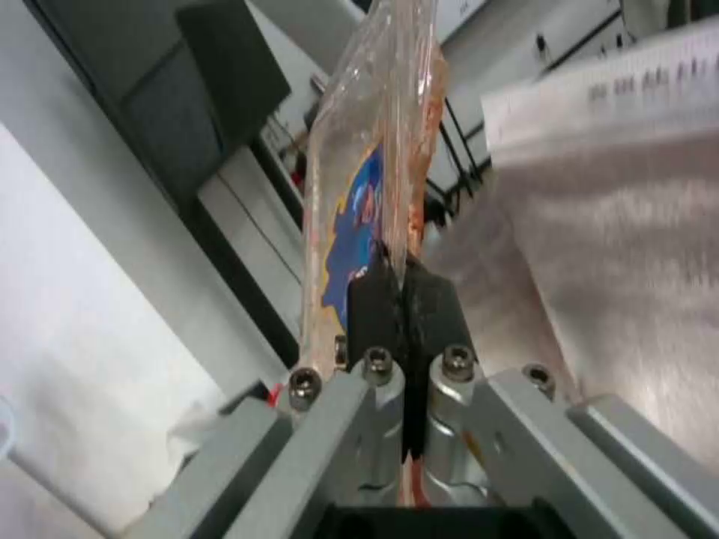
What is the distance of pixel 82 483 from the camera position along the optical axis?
3.082ft

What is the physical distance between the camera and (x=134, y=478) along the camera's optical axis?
0.93 m

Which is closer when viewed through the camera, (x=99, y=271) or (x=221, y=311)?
(x=99, y=271)

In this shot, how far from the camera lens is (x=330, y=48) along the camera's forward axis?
154.0cm

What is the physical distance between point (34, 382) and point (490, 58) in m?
2.87

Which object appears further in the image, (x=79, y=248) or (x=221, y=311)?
(x=221, y=311)

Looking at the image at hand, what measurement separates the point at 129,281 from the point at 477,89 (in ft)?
8.75

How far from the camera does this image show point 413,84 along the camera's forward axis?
0.14 m

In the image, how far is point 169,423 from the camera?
0.86m

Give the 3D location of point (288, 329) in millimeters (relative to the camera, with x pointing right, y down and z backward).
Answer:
(-189, 114, -946)

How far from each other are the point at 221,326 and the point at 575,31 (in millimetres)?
2947

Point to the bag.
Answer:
(614, 247)

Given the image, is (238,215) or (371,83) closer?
(371,83)

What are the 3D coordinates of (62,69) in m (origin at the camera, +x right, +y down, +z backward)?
(-0.608, -0.306, -0.736)

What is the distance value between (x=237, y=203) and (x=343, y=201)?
0.92 metres

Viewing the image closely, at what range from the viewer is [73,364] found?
0.79m

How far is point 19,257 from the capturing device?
0.69 metres

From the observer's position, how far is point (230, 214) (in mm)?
977
